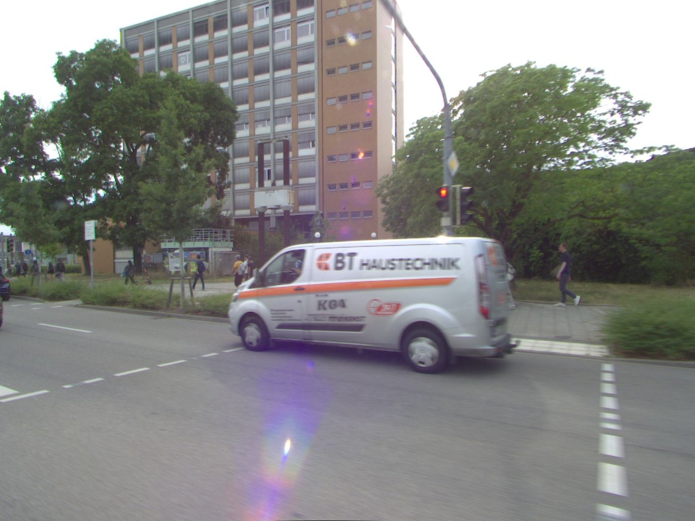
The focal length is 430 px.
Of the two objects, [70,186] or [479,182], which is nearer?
[479,182]

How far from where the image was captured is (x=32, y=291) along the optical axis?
65.5 feet

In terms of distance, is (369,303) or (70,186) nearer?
(369,303)

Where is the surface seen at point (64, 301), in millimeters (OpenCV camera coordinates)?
(-12260, 1732, 17857)

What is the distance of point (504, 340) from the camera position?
586cm

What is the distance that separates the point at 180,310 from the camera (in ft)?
45.0

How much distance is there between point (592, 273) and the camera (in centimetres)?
2326

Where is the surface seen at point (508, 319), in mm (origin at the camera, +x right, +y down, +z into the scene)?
(2184, 777, 5929)

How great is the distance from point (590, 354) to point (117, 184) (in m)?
40.8

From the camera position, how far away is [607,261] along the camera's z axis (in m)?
22.7

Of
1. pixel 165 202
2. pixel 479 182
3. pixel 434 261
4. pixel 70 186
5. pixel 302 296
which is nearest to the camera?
pixel 434 261

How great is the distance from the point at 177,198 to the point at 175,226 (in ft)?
5.12

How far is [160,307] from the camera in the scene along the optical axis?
14.4m

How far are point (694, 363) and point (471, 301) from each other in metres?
3.90

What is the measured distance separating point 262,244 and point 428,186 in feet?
76.5

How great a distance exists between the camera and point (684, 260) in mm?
18317

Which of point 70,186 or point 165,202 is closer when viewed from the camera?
point 165,202

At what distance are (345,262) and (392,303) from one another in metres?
1.03

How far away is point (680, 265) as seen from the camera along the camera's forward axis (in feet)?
58.6

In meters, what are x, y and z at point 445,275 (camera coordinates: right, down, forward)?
(1.41, 0.21, 6.25)

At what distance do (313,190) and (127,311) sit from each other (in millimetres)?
44096

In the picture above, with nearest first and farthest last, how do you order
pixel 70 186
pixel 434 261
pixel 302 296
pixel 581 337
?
pixel 434 261 → pixel 302 296 → pixel 581 337 → pixel 70 186

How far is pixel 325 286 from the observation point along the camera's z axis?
7.11 metres
